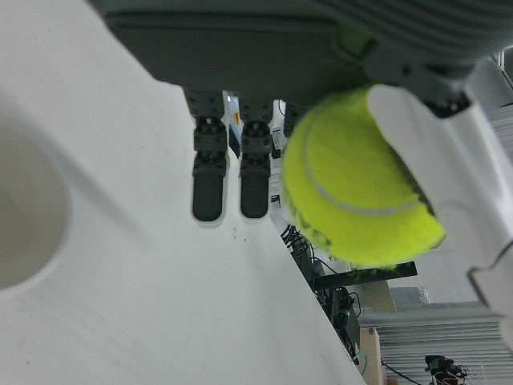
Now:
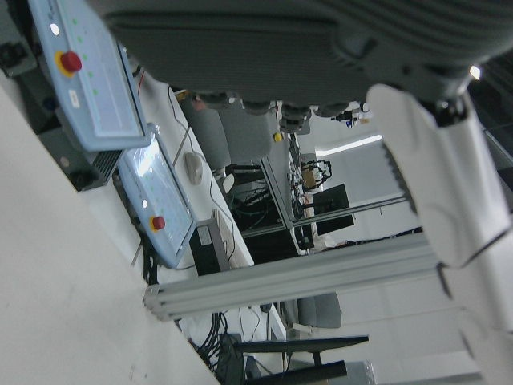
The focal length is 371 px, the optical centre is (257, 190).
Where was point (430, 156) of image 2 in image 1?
moved
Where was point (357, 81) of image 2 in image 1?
on the gripper
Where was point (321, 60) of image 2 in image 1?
on the gripper
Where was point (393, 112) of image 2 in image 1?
moved
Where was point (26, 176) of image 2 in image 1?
out of view
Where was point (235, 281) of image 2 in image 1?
hidden
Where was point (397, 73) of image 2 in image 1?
on the gripper
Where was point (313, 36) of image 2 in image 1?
on the gripper
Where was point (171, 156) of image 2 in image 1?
out of view
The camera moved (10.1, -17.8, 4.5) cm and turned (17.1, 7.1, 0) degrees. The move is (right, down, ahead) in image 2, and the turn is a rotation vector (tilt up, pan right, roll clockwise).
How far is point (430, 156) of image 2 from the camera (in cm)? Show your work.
In image 1: it moved, so can't triangulate
Estimated depth ≈ 14.9 cm
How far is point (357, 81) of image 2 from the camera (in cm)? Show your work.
In image 1: it moves with the camera, so can't triangulate
Estimated depth ≈ 9.7 cm
